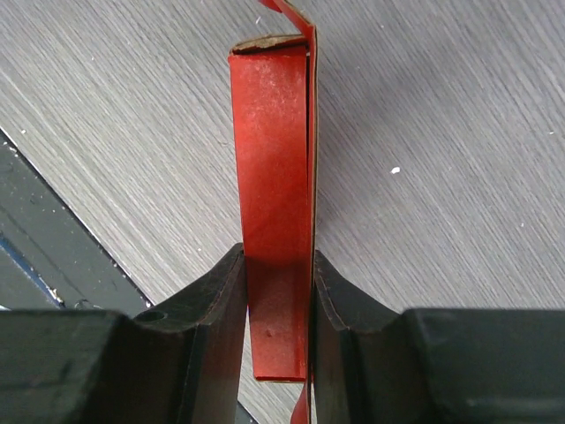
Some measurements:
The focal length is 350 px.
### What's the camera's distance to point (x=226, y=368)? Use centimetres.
8cm.

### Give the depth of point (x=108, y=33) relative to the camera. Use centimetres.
20cm.

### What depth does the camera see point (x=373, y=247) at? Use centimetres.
22cm.

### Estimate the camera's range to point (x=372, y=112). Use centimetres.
19cm.

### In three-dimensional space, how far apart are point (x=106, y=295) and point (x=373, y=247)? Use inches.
8in.

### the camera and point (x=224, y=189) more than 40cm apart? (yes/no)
No.

